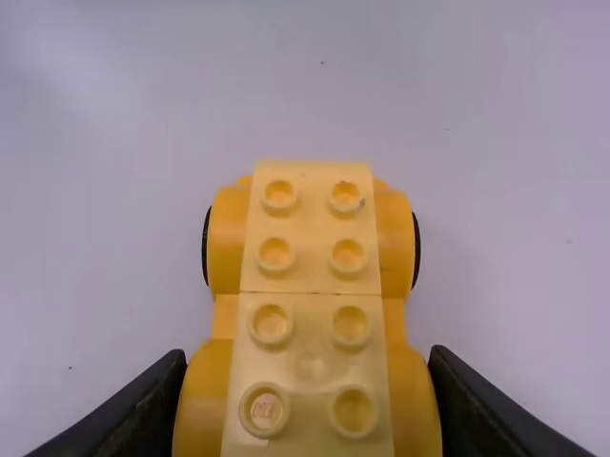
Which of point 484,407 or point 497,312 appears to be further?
point 497,312

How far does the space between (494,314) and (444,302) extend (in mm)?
16

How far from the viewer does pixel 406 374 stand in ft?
0.253

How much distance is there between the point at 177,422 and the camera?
0.062m

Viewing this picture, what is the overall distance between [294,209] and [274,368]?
3.8cm

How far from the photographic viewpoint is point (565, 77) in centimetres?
17.4

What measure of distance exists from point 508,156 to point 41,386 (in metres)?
0.181

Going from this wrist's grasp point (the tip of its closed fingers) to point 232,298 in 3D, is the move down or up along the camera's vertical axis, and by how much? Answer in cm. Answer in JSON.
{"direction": "up", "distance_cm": 1.8}

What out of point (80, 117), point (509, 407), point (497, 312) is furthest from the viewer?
point (80, 117)

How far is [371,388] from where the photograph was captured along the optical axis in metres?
0.075

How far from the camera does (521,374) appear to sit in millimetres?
109

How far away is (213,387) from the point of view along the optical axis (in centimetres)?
7.5

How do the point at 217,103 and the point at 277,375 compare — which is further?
the point at 217,103

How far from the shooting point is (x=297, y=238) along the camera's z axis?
9.0 centimetres

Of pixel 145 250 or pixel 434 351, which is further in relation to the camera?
pixel 145 250

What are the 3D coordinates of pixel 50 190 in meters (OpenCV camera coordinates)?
(-0.097, -0.016, 0.140)

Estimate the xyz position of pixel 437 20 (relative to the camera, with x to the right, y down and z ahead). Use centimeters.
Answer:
(6.9, -11.2, 19.5)

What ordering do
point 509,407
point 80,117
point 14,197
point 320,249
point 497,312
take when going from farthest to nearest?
point 80,117, point 14,197, point 497,312, point 320,249, point 509,407

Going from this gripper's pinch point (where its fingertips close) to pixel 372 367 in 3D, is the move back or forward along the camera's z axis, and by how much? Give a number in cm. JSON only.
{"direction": "back", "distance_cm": 1.8}

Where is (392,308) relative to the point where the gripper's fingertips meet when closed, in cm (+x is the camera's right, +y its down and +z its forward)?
(2.2, -1.4, 0.6)

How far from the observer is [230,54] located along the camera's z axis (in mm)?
180

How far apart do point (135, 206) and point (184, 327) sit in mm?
51

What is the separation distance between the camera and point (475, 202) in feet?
0.456

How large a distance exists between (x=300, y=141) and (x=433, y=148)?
0.054m

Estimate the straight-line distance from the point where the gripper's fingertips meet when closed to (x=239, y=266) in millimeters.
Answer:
32

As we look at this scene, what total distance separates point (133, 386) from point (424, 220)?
0.343 feet

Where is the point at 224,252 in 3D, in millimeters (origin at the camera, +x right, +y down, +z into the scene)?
(-21, 5, 97)
